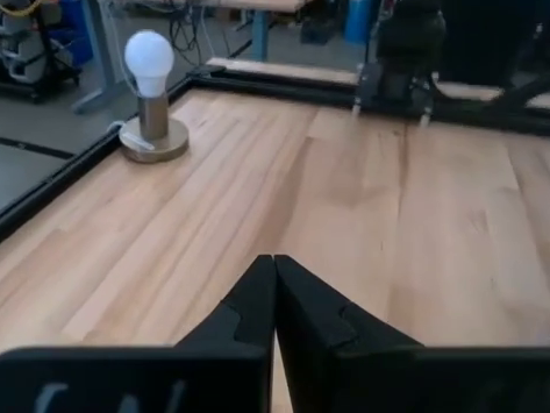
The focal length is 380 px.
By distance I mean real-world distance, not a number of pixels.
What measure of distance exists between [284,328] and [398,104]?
0.59 m

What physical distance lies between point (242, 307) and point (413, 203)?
0.42 m

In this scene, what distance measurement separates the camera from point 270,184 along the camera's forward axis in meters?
0.47

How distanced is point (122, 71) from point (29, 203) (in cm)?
278.9

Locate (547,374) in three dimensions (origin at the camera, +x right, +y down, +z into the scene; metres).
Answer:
(0.026, 0.016, 0.038)

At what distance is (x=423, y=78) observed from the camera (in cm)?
61.1

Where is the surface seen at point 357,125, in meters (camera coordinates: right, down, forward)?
(0.128, -0.128, 0.607)

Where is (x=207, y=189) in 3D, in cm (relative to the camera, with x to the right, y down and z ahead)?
(-8.3, -2.1, 45.6)

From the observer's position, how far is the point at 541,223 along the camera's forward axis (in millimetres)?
435

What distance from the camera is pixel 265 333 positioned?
6.4cm

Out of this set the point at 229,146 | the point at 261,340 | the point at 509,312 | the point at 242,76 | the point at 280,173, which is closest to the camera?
the point at 261,340

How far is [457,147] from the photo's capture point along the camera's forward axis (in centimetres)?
56.5

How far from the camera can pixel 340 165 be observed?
50.9cm

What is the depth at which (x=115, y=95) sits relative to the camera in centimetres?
276.6

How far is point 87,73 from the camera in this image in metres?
3.07

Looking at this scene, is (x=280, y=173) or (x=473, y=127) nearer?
(x=280, y=173)

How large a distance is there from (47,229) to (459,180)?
1.619 ft

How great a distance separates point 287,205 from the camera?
43.8 centimetres

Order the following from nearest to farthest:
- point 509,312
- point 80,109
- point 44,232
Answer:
point 509,312
point 44,232
point 80,109

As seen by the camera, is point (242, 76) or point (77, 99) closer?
point (242, 76)

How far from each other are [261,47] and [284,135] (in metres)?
1.75

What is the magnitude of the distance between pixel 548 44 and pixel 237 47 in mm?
2472

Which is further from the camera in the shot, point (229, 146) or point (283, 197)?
point (229, 146)
